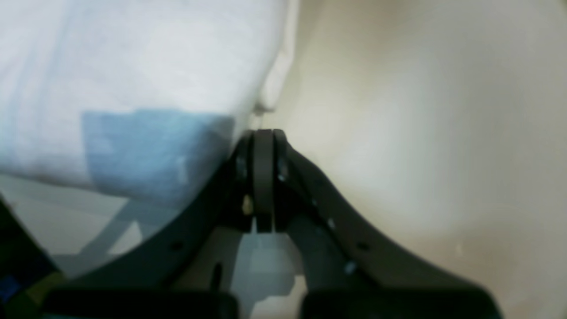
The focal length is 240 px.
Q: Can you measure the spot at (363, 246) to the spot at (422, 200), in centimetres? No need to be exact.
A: Looks like 9 centimeters.
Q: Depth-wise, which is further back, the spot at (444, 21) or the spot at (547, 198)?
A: The spot at (547, 198) is deeper.
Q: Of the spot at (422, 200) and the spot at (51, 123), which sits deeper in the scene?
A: The spot at (422, 200), by depth.
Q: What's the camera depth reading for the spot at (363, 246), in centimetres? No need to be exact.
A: Close to 6 centimeters.
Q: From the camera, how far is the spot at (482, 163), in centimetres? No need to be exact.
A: Roughly 13 centimeters.
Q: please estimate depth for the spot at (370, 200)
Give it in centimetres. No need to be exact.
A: Close to 13 centimeters.
